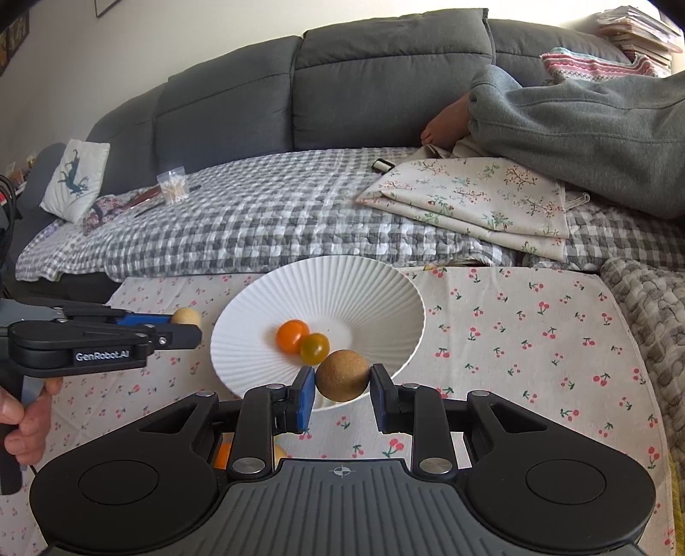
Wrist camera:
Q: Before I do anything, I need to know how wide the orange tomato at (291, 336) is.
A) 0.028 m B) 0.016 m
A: A
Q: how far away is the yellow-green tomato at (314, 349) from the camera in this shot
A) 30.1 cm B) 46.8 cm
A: A
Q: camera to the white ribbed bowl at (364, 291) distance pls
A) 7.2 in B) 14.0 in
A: B
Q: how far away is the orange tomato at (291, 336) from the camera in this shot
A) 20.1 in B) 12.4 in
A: B
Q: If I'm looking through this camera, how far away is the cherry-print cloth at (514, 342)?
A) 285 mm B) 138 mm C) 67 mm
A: A
